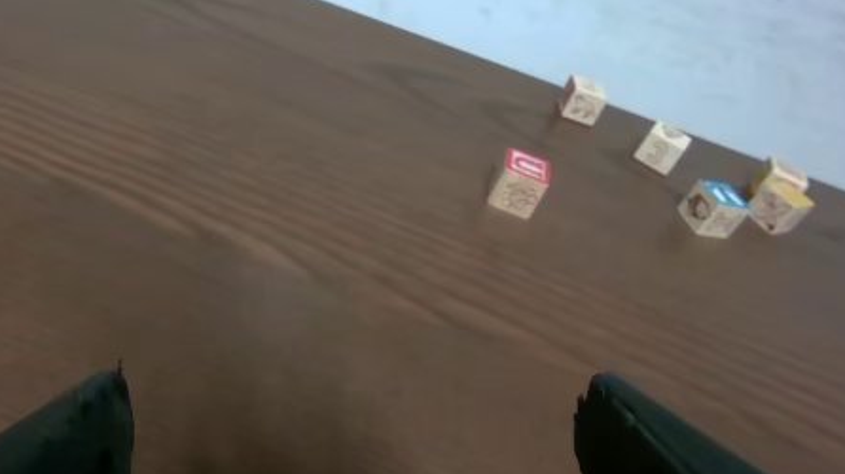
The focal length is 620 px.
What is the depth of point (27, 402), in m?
0.220
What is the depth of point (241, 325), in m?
0.273
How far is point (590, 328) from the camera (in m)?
0.337
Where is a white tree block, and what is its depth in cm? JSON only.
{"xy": [665, 145], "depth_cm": 49.5}
